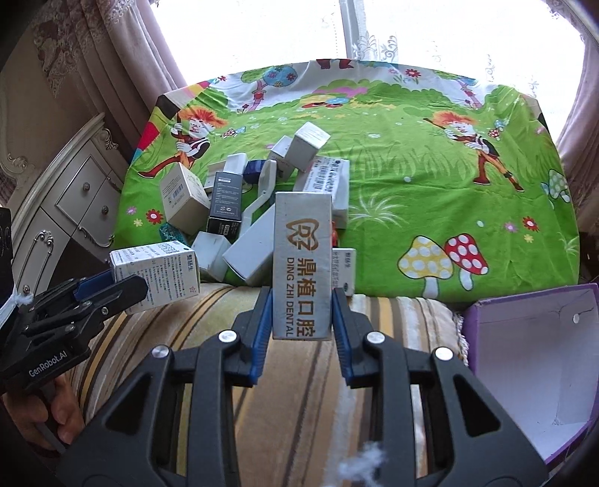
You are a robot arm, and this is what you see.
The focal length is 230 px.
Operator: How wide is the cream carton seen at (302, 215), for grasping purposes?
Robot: 29mm.
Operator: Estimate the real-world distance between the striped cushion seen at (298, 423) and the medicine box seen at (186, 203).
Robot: 262mm.
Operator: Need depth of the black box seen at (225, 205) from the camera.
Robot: 260mm.
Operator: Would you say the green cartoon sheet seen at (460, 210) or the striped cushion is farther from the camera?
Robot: The green cartoon sheet.
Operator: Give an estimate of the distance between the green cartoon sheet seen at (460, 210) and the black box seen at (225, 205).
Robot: 297mm.
